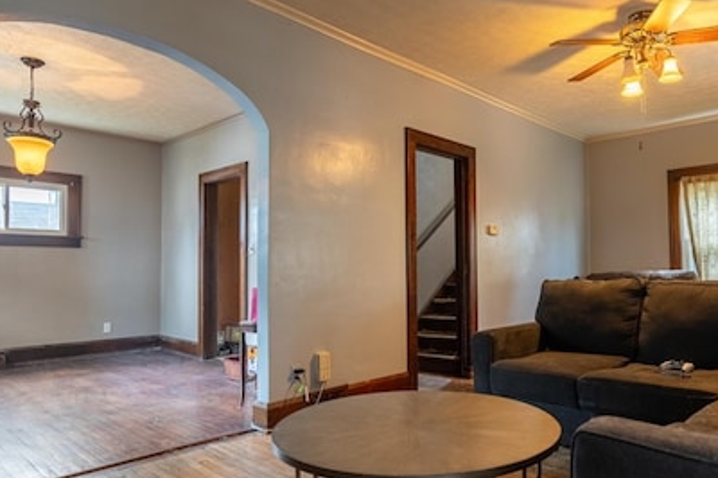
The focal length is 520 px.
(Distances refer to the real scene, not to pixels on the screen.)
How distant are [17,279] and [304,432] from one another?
5535mm

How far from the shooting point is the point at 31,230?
633cm

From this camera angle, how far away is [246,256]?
5.74 metres

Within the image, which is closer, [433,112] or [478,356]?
[478,356]

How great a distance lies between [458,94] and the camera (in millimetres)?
4749

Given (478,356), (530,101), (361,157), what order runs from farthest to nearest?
(530,101) → (361,157) → (478,356)

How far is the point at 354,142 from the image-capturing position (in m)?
3.87

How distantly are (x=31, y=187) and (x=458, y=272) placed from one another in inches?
191

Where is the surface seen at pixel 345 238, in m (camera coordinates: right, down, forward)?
(-0.07, 0.00, 3.76)

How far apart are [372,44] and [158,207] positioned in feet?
14.1

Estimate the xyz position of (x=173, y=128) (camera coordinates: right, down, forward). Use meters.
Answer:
(-2.10, -1.27, 6.46)

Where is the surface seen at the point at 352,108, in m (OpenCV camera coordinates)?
(-0.02, -0.95, 3.88)

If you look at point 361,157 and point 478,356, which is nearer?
point 478,356

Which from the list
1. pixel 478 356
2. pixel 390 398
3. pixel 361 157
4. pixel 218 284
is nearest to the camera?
pixel 390 398

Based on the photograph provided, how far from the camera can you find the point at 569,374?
2.58 m

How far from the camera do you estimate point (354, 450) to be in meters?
1.66

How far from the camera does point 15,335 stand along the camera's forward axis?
20.1ft

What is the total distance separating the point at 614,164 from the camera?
6228 mm

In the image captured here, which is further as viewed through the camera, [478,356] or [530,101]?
[530,101]

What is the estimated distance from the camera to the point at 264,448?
3.03 metres

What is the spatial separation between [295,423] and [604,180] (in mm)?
5718

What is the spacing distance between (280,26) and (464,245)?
2.41 metres

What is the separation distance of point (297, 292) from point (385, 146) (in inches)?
54.0
